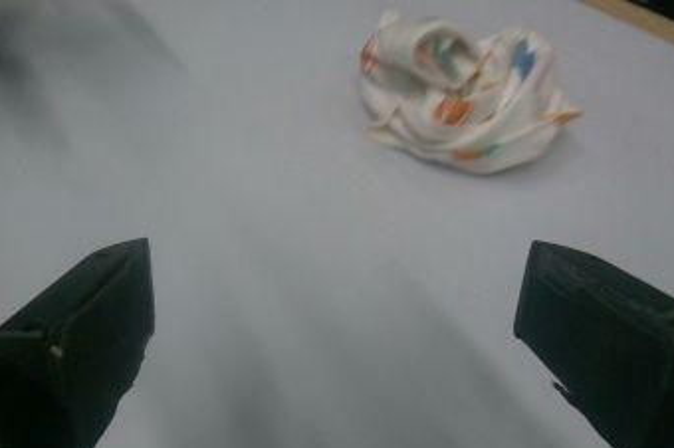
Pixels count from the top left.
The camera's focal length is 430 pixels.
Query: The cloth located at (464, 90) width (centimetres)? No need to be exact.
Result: 7 centimetres.
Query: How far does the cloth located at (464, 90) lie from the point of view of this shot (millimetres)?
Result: 236 millimetres.
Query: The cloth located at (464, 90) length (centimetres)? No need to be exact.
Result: 12 centimetres.
